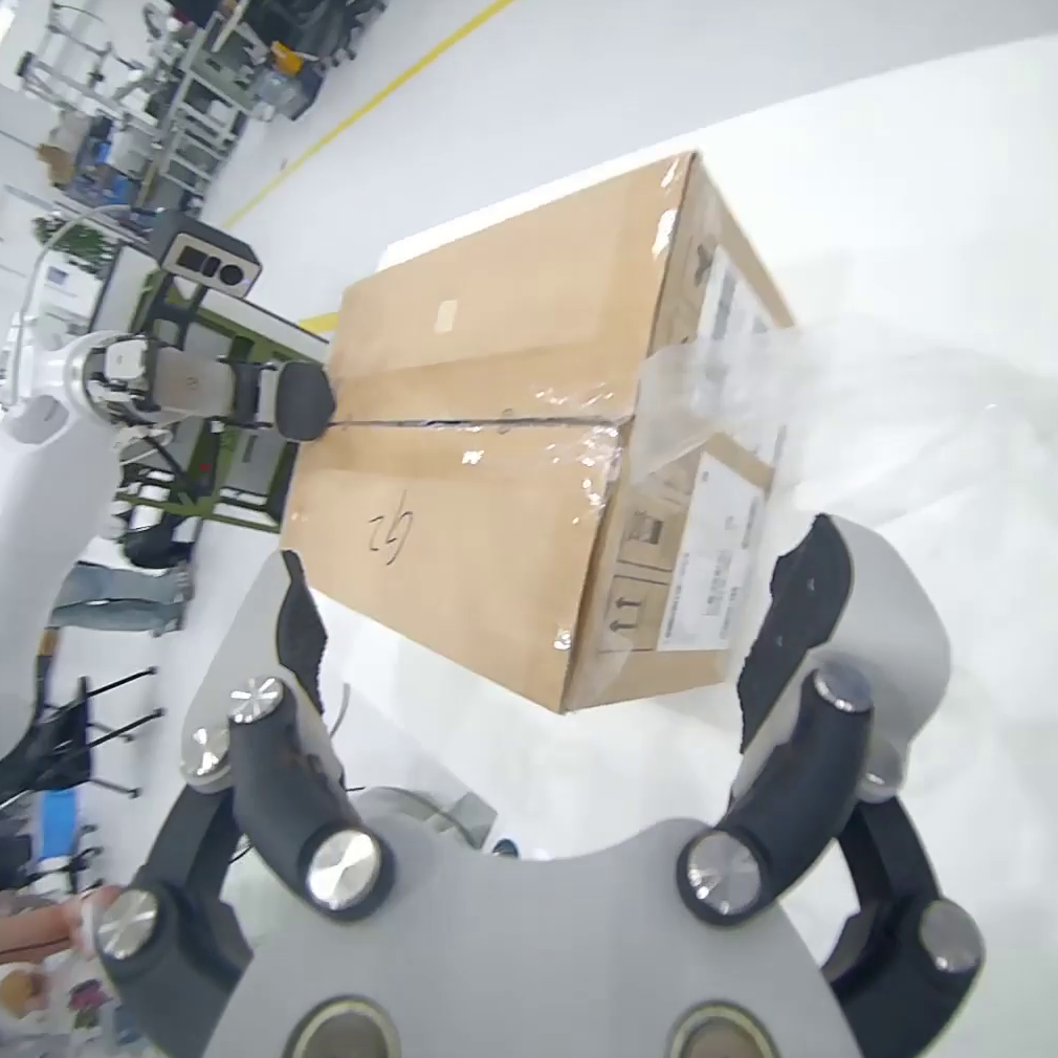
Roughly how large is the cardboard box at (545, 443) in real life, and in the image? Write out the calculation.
Physical span ≈ 23.8 cm
Edge pixels: (482, 675), (620, 176)
Span in the image = √((620 - 482)² + (675 - 176)²) = 518 px
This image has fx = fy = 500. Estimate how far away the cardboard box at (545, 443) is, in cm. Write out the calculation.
Depth = focal length · physical span / span in the image = 500 · 23.8 / 518 = 23.0 cm
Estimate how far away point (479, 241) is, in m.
0.284
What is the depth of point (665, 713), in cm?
34.2
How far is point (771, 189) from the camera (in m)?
0.355
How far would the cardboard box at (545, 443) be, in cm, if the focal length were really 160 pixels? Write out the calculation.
Depth = focal length · physical span / span in the image = 160 · 23.8 / 518 = 7.4 cm
